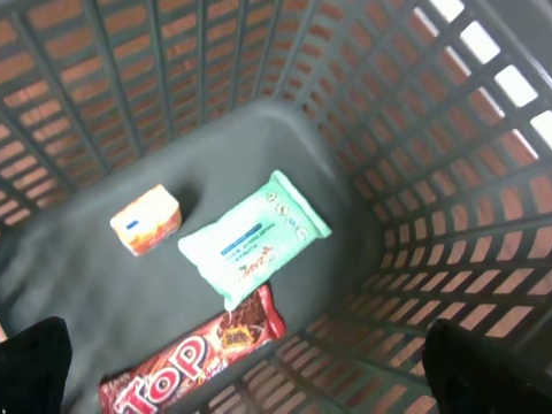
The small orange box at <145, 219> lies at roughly 0.299 meters from the camera.
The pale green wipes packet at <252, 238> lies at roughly 0.360 meters from the camera.
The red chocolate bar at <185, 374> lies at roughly 0.323 meters from the camera.
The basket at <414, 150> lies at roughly 0.320 meters from the camera.
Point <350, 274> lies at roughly 0.391 meters from the camera.
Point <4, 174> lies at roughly 0.247 meters from the camera.
